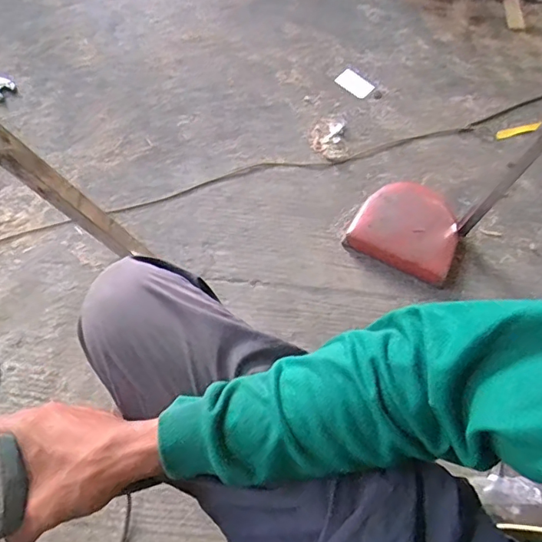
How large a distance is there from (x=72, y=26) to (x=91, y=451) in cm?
147.6

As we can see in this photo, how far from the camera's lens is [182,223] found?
1.209m

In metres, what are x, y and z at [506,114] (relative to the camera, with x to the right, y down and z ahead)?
(0.684, -0.456, 1.473)

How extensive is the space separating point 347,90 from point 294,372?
1225 mm

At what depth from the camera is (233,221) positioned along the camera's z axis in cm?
121.7

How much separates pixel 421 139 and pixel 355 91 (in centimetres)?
24.0

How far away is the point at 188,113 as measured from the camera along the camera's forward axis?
1.360 meters

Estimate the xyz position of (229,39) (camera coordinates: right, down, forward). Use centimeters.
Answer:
(-12.0, -67.4, 147.7)

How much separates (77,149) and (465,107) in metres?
1.095

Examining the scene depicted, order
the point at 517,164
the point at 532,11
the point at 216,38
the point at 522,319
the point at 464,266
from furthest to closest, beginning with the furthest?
the point at 532,11
the point at 216,38
the point at 517,164
the point at 464,266
the point at 522,319

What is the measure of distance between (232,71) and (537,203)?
88.9 centimetres

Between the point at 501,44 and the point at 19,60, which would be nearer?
the point at 19,60

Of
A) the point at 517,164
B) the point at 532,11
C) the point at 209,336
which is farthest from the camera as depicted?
the point at 532,11

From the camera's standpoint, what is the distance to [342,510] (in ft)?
1.291

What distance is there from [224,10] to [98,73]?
0.444 meters

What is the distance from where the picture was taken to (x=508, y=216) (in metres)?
1.269

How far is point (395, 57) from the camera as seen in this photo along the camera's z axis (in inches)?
60.21

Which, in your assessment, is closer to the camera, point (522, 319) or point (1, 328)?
point (522, 319)

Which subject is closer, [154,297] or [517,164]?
[154,297]

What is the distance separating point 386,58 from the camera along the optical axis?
1522mm

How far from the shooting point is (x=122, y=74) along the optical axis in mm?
1403

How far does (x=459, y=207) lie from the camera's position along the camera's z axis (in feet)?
4.151

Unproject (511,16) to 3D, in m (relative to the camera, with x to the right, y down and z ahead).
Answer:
(0.798, -0.844, 1.681)
